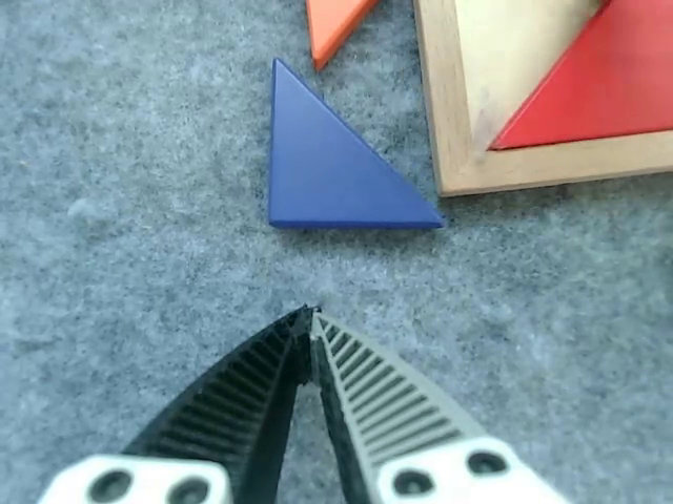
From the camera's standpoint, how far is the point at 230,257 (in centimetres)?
13.6

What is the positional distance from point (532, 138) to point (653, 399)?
7.8 centimetres

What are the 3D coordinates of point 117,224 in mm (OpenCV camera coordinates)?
(-63, -8, 138)

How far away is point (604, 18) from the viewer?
0.417 ft

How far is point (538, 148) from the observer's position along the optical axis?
126mm

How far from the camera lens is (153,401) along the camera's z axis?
13.4cm

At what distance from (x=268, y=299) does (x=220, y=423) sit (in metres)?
0.05

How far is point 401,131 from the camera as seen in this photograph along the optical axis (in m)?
0.14

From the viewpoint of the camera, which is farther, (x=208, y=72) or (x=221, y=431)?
(x=208, y=72)

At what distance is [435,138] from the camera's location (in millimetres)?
128

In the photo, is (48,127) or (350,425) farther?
(48,127)

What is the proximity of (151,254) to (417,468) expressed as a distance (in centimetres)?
9.8

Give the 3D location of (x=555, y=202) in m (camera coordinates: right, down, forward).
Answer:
(0.062, -0.014, 0.134)

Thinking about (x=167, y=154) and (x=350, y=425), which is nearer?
(x=350, y=425)

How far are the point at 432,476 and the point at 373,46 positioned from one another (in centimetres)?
11.6

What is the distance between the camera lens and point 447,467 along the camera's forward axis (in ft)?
0.24

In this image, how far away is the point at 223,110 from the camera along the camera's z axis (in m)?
0.14

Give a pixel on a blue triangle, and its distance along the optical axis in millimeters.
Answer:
(327, 172), 128 millimeters
